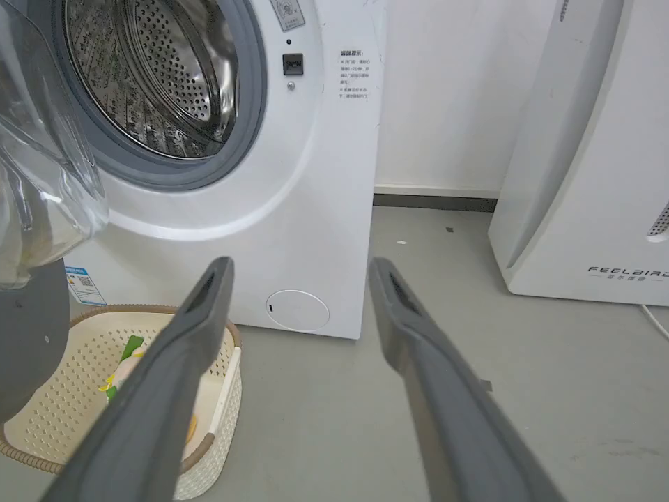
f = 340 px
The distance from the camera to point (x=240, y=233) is 20 inches.
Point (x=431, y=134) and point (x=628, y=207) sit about 18 inches from each other.
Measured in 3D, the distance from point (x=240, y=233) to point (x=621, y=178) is 23 inches.
